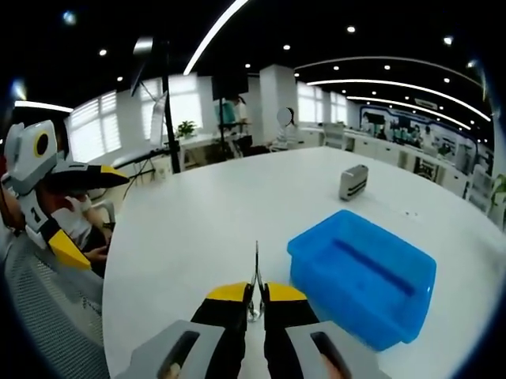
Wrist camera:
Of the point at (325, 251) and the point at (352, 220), the point at (352, 220) is higher.
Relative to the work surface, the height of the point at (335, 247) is 0.0 in.
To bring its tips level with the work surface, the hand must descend 2.3 in.
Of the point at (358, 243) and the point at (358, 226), the point at (358, 226) is higher.
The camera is 6.8 in above the work surface.
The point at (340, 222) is 1.6 in above the work surface.
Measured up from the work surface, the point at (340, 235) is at 0.7 in.
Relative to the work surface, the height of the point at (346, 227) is 1.2 in.
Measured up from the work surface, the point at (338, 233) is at 0.8 in.
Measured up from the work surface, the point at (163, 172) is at 1.5 in.
